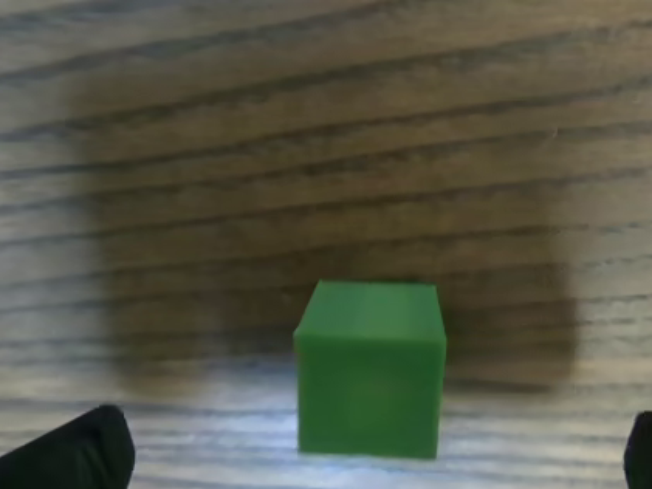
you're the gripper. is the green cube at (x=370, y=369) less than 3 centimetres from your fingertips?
Yes

